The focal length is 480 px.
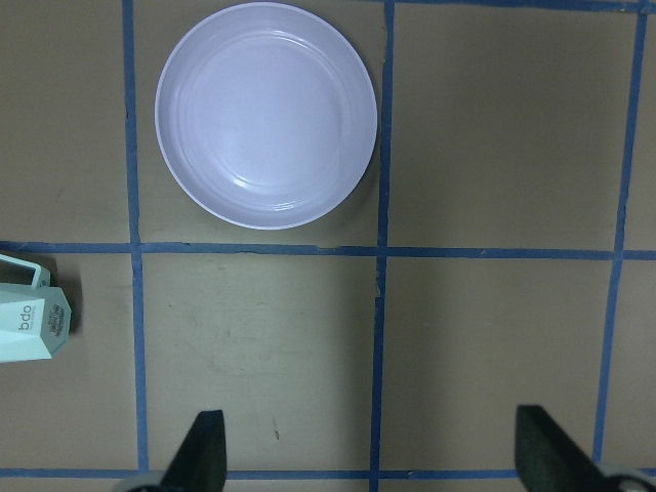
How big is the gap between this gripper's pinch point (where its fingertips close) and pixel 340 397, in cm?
35.1

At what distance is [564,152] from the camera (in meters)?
0.471

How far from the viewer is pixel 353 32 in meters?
0.448

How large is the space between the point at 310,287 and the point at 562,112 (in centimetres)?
30.3

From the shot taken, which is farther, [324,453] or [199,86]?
[324,453]

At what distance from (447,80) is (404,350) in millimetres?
272

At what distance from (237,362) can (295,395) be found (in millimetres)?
70

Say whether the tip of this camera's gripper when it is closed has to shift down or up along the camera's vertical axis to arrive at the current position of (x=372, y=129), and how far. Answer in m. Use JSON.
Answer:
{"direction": "up", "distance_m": 0.166}

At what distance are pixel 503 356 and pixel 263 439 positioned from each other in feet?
0.874

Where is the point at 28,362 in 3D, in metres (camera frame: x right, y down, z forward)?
(-0.307, 0.116, 0.480)

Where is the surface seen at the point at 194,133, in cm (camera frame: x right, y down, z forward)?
(-12.8, -10.7, 44.5)

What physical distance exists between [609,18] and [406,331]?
363mm

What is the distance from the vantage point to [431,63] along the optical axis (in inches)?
17.88

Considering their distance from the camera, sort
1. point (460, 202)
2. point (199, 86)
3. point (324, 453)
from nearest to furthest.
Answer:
point (199, 86), point (460, 202), point (324, 453)

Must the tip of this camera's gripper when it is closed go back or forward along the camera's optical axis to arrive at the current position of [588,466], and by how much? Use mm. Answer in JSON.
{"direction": "back", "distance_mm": 48}

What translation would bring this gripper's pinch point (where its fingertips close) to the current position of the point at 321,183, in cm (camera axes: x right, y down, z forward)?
(-2.2, -11.9, 29.5)

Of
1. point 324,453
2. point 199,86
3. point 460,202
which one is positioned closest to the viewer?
point 199,86

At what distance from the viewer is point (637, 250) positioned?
487 millimetres

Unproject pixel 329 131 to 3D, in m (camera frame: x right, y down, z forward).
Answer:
(-0.001, -0.110, 0.451)

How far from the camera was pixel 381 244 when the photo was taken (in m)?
0.477

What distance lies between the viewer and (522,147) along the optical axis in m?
0.469

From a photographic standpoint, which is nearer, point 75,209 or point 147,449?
point 75,209

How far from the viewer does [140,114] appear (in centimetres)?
45.2

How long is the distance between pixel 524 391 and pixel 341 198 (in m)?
0.285

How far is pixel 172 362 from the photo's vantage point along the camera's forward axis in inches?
19.12

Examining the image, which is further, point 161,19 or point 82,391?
point 82,391

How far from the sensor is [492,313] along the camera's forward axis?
491mm
